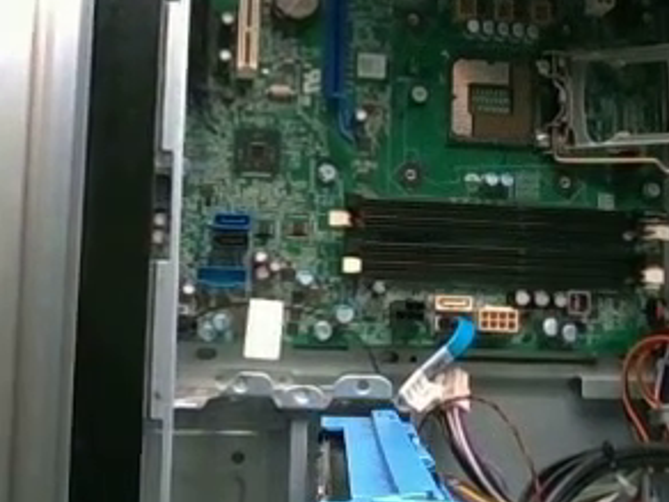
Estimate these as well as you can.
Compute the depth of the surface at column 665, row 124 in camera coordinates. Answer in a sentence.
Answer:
Along the camera's viewing axis, the surface at column 665, row 124 is 0.424 m out.
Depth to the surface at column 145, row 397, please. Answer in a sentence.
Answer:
In this image, the depth of the surface at column 145, row 397 is roughly 0.245 m.
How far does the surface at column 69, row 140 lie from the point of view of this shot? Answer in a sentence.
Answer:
The camera sees the surface at column 69, row 140 at a depth of 0.423 m.
